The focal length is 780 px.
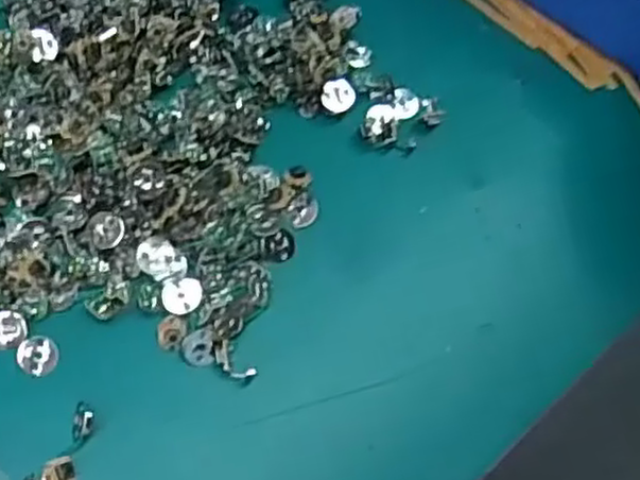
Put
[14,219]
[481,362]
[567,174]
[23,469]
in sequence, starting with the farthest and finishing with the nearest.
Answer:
[567,174]
[481,362]
[14,219]
[23,469]

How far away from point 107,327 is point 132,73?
123mm

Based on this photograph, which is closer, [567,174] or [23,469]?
[23,469]

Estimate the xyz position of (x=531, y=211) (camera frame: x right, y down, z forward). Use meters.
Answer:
(0.094, -0.013, 0.378)

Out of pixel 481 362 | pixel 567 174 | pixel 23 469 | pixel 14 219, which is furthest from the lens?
pixel 567 174

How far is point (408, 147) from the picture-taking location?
1.248ft

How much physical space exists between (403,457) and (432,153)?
0.142m

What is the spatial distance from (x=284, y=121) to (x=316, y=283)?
3.21 inches

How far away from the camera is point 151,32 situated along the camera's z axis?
35.9 cm

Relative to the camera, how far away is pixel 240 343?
319 millimetres

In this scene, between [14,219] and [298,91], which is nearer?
[14,219]

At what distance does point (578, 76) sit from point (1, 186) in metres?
0.291

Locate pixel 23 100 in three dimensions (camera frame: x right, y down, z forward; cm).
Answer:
(-13.1, -6.3, 33.0)

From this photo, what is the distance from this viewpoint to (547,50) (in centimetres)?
42.5

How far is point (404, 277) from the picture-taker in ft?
1.161

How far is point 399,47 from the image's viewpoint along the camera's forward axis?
406 millimetres

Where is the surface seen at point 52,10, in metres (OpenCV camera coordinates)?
(-0.127, -0.110, 0.354)

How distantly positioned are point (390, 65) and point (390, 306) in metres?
0.126

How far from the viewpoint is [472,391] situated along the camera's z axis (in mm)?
338

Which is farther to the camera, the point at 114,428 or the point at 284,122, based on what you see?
the point at 284,122

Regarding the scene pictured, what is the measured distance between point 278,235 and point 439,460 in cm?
11.2

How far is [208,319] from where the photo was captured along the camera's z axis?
1.040 feet

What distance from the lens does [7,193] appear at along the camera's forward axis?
1.039 feet
